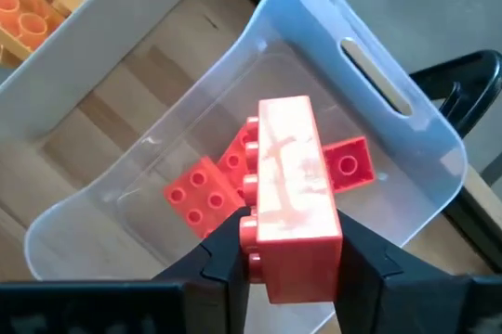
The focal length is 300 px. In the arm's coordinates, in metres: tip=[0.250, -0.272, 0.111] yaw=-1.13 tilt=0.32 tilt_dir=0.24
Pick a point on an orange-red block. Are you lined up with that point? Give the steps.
Orange-red block: at (286, 186)
Spot straight below the gripper: (287, 219)
Offset right in the picture ≈ -0.004 m
Offset up in the picture ≈ 0.014 m
Picture right, in the arm's axes = (cos(yaw), sin(yaw)) = (cos(-1.13), sin(-1.13)) = (0.427, -0.904)
Picture up, in the arm's axes = (-sin(yaw), cos(yaw)) = (0.904, 0.427)
Move = offset right * picture right + offset up * picture up = -0.004 * (0.427, -0.904) + 0.014 * (0.904, 0.427) = (0.011, 0.010) m
Target = tip + move = (0.250, -0.272) + (0.011, 0.010) = (0.261, -0.262) m
Distance to move = sqrt(0.011^2 + 0.010^2) = 0.015 m
Lined up (within 0.02 m)? 0.015 < 0.02, so yes
